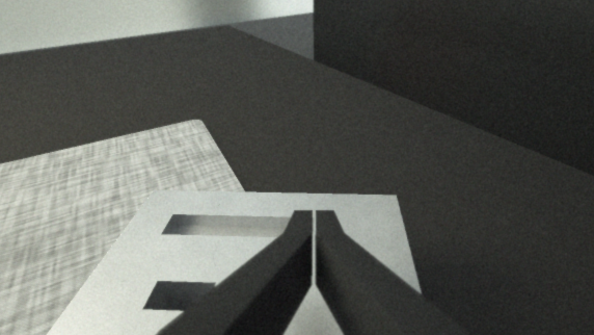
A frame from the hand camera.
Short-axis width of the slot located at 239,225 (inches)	0.5
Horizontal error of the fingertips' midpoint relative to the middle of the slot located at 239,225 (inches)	1.6
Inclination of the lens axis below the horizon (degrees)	35
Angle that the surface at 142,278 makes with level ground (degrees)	0
